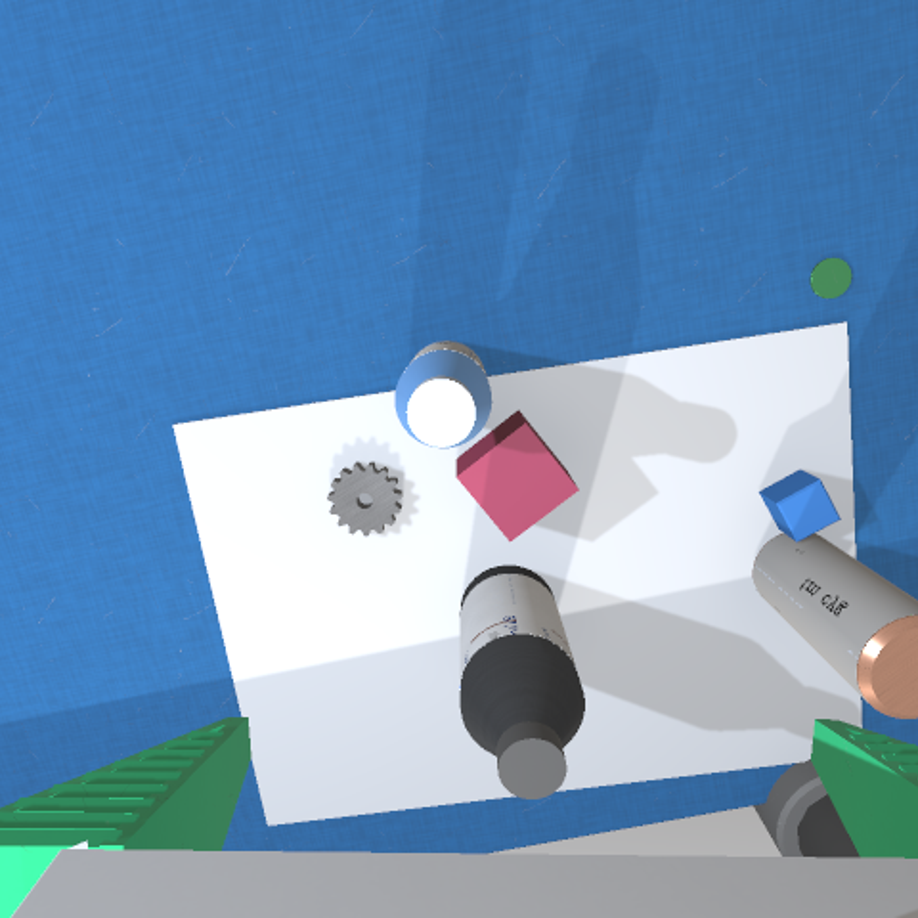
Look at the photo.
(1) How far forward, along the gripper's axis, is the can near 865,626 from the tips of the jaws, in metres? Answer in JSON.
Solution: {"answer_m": 0.213}
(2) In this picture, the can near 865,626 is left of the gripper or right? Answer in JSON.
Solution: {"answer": "right"}
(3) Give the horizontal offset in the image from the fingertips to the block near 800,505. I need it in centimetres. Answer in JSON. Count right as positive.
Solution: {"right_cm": 18.6}
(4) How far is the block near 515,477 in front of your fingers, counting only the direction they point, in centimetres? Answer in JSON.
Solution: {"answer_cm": 28.4}
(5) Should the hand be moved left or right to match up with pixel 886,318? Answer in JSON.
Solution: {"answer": "right"}
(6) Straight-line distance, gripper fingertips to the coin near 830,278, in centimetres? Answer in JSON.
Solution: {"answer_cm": 40.1}
